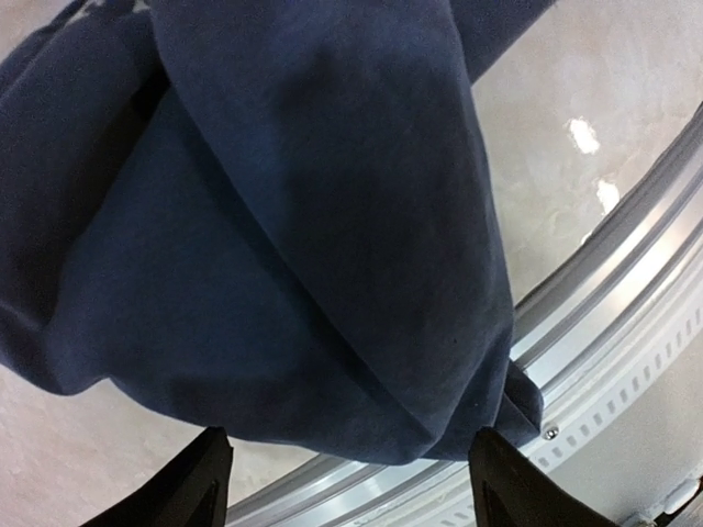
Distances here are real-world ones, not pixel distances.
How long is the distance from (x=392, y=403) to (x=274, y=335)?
46mm

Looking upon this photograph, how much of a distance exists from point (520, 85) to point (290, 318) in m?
0.111

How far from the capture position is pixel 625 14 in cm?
10.5

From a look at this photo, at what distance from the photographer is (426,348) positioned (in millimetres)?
97

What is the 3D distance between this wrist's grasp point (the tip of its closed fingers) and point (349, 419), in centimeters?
2.3

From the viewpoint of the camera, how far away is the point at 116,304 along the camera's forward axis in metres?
0.078

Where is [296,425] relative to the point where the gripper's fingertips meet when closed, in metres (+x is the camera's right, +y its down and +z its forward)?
(-0.017, 0.001, 0.018)

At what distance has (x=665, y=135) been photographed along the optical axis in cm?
12.6

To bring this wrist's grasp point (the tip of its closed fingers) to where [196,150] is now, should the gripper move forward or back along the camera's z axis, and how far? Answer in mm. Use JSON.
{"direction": "back", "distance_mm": 19}

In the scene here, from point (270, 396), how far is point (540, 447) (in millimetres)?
175

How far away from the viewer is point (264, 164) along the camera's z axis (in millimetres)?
72

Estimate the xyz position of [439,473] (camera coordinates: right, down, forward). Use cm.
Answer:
(5.1, 12.0, 18.1)

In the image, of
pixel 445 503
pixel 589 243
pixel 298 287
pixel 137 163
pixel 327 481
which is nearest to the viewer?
pixel 137 163

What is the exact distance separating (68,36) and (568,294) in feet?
0.640

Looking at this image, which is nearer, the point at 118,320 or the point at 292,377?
the point at 118,320

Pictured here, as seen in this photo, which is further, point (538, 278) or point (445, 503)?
point (445, 503)

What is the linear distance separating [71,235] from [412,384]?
0.322 feet

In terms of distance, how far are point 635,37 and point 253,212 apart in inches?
6.73

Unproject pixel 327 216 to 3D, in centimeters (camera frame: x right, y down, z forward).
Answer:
(-0.5, -0.9, 8.0)

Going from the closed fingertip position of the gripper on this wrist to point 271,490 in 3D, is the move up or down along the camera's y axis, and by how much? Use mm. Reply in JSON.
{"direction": "down", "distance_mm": 72}

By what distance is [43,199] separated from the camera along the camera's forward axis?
60 millimetres

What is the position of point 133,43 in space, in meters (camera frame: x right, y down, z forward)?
(-0.046, -0.046, 0.062)

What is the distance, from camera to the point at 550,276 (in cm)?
14.3

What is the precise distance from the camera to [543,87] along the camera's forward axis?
0.378ft

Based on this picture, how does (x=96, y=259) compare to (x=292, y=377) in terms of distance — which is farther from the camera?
(x=292, y=377)

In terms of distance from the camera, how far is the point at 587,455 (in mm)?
200

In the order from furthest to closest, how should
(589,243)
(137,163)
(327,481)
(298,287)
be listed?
(327,481) > (589,243) > (298,287) > (137,163)
